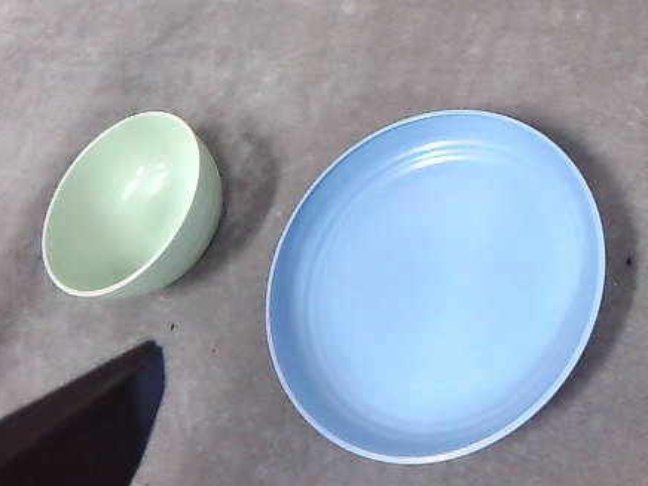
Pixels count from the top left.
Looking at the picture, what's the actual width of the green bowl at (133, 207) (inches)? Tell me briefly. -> Roughly 5.2 inches.
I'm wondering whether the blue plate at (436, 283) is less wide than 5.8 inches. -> No.
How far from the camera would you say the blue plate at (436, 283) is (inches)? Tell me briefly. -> It's roughly 14.9 inches from the lens.
